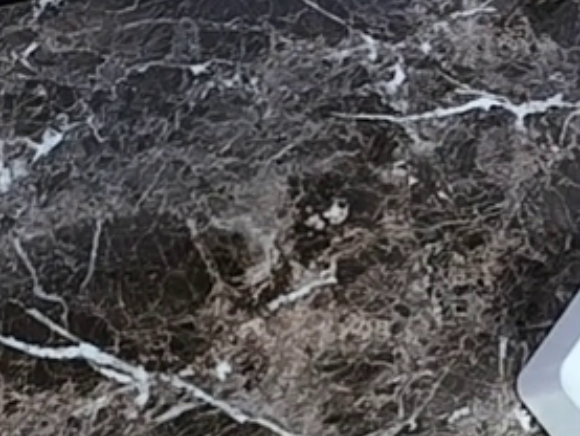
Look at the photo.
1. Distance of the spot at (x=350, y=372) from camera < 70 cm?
yes
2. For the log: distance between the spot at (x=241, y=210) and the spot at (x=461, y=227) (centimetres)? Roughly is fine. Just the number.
14
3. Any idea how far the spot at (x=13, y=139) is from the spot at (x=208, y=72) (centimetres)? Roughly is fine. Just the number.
12
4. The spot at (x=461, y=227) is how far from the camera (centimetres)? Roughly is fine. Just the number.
42
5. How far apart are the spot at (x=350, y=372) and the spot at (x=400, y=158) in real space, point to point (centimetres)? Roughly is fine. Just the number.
13
